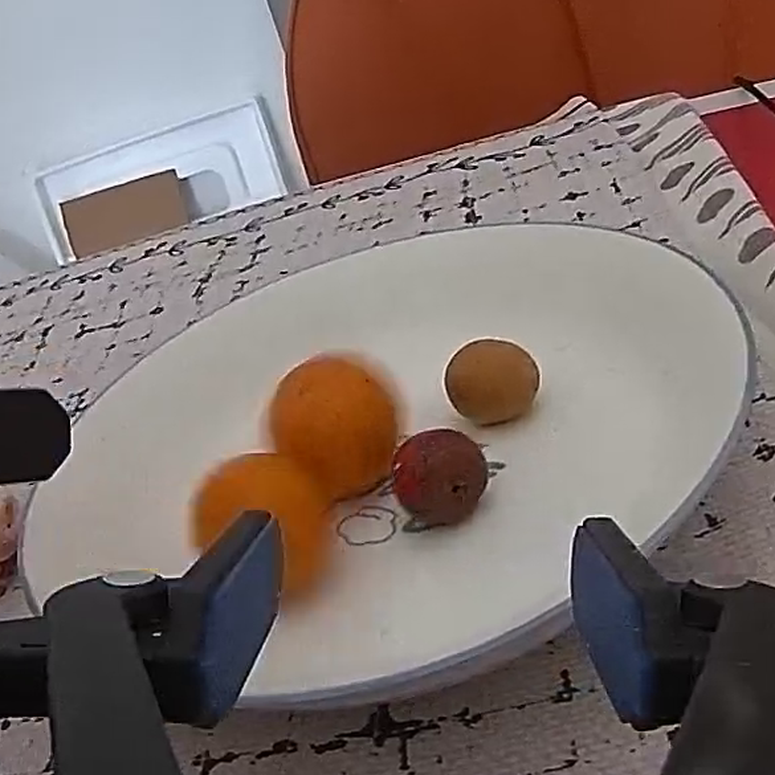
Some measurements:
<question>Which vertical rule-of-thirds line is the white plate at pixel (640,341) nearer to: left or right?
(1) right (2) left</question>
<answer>1</answer>
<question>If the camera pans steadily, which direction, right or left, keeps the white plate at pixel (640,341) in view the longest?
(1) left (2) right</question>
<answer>2</answer>
